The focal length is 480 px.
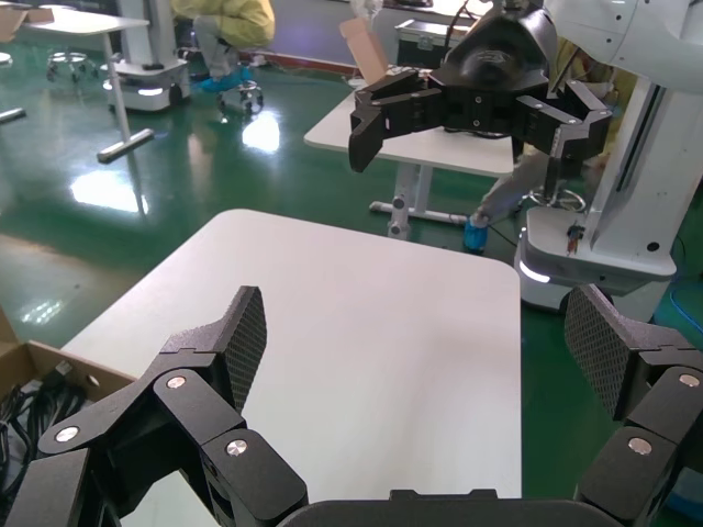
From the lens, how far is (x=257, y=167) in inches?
121.92

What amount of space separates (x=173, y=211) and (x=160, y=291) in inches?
76.70

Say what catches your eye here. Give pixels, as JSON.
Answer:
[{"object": "cable", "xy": [18, 412]}]

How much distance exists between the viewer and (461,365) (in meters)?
0.642

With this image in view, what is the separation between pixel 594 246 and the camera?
1.854 meters

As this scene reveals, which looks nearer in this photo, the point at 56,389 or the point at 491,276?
the point at 56,389

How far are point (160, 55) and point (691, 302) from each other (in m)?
3.848

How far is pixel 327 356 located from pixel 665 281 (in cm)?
165.1

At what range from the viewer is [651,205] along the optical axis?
5.570 ft

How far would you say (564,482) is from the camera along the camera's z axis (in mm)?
1421

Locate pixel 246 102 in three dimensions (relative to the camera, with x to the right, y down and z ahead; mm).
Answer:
(-845, -1307, 3946)

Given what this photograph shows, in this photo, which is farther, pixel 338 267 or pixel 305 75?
pixel 305 75

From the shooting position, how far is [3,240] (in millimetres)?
2249

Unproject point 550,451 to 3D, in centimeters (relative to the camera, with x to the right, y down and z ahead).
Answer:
(65.1, 61.5, 150.8)

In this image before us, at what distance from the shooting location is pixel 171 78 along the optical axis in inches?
150.21

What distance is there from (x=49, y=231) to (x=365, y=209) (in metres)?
1.553

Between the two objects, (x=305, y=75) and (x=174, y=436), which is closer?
(x=174, y=436)

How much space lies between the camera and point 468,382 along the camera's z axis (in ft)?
2.024
